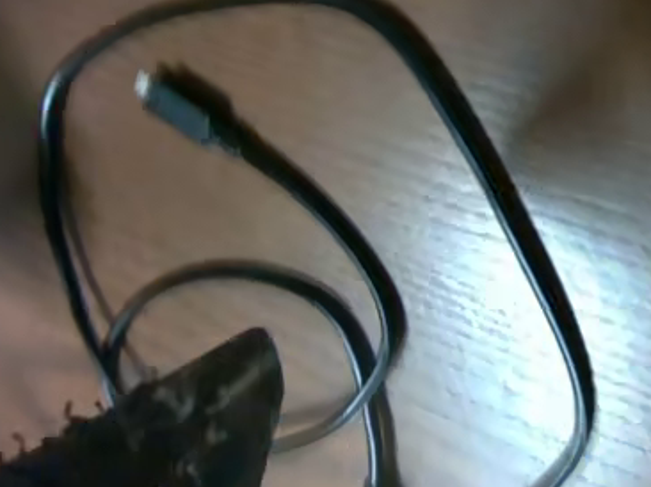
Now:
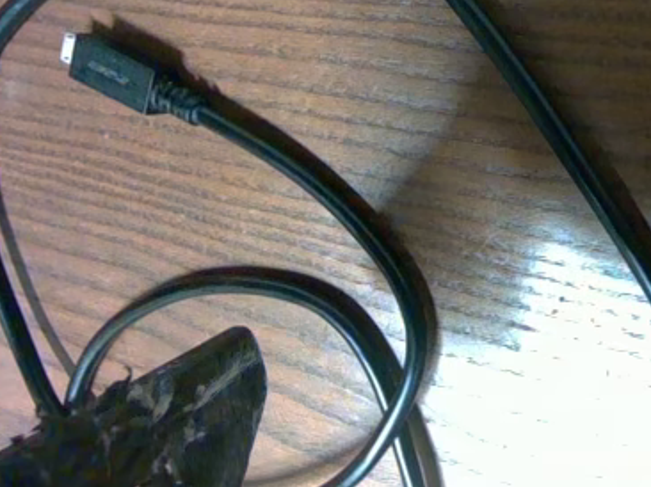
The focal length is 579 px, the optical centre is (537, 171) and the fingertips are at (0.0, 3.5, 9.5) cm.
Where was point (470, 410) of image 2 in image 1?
[422, 389]
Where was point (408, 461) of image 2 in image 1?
[372, 422]
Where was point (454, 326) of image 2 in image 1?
[417, 328]
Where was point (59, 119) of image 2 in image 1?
[126, 132]
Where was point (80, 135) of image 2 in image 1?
[143, 147]
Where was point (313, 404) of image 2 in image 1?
[307, 370]
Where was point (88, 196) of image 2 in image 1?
[141, 191]
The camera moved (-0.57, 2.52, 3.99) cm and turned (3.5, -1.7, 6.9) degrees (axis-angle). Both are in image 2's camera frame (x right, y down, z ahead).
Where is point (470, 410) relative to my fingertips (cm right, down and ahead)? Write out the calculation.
In image 1: (422, 389)
Lens distortion: small
With the camera's turn undone = (422, 389) rotated by (-3.5, 1.7, -6.9) degrees = (467, 441)
Parallax in y = 441 - 410 = 31 px
Pixels from centre = 441 - 171 = 270 px
Depth = (focal length * move down - pixels from centre * move ahead) / parallax = (579 * 2.52 - 270 * 3.99) / 31 = (1459.08 - 1077.3) / 31 = 381.78 / 31 = 12.3 cm
Right of the camera = (x - centre x) * depth / focal length = (470 - 537) * 12.3 / 579 = -1.4 cm
Down from the camera = (y - centre y) * depth / focal length = (410 - 171) * 12.3 / 579 = 5.1 cm
From the fingertips = (right, down, depth) - fingertips = (-1.4, 5.1, 12.3) - (0.0, 3.5, 9.5) = (-1.4, 1.6, 2.8) cm
Is that point where the fingertips would close? no
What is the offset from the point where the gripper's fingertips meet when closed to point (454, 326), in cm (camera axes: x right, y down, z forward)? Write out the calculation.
In image 1: (417, 328)
Lens distortion: small
With the camera's turn undone = (417, 328) rotated by (-3.5, 1.7, -6.9) degrees = (455, 378)
Parallax in y = 378 - 326 = 52 px
Pixels from centre = 378 - 171 = 207 px
Depth = (focal length * move down - pixels from centre * move ahead) / parallax = (579 * 2.52 - 207 * 3.99) / 52 = (1459.08 - 825.93) / 52 = 633.15 / 52 = 12.2 cm
Right of the camera = (x - centre x) * depth / focal length = (454 - 537) * 12.2 / 579 = -1.7 cm
Down from the camera = (y - centre y) * depth / focal length = (326 - 171) * 12.2 / 579 = 3.3 cm
From the fingertips = (right, down, depth) - fingertips = (-1.7, 3.3, 12.2) - (0.0, 3.5, 9.5) = (-1.7, -0.2, 2.7) cm
Is that point where the fingertips would close? no
